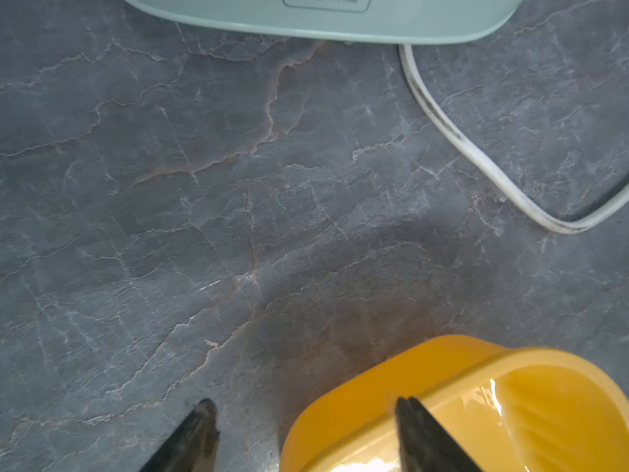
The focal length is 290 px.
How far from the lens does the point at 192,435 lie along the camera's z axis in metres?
0.073

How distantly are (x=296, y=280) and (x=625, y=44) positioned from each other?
0.855 feet

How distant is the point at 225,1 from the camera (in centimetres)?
13.1

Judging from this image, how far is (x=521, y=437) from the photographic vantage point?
0.177 m

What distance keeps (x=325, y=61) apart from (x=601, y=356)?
249 millimetres

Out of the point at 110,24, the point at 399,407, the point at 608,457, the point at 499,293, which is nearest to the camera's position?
the point at 399,407

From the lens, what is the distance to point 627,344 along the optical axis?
0.646 ft

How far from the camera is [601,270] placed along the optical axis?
0.641 ft

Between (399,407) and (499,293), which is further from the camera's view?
(499,293)

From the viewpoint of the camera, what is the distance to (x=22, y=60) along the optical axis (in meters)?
0.150

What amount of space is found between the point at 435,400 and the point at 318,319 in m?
0.073

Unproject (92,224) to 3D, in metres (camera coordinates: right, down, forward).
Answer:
(-0.119, -0.005, 0.152)

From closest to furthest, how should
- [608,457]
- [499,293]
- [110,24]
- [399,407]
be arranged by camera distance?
[399,407], [608,457], [110,24], [499,293]

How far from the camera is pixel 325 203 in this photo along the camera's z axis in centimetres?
17.0

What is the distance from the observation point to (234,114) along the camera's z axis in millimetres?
164

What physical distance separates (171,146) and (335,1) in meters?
0.105

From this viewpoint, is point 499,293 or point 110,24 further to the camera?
point 499,293

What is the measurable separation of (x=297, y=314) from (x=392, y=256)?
64 mm

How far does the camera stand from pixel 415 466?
0.079 metres

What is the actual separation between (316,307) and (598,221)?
0.603 ft

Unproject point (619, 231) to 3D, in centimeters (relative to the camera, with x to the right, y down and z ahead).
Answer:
(20.1, -0.2, 19.8)

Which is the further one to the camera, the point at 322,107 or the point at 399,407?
the point at 322,107

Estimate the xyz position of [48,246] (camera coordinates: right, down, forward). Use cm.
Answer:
(-14.0, 0.5, 14.9)
